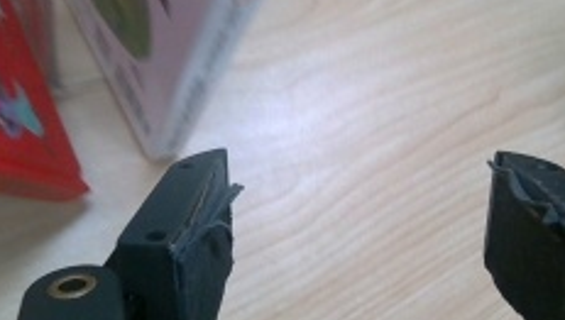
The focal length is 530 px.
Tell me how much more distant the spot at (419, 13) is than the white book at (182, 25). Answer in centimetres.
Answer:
18.2 centimeters
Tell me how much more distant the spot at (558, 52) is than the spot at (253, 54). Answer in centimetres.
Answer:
9.2 centimeters
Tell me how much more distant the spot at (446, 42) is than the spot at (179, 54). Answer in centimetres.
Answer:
17.1 centimeters
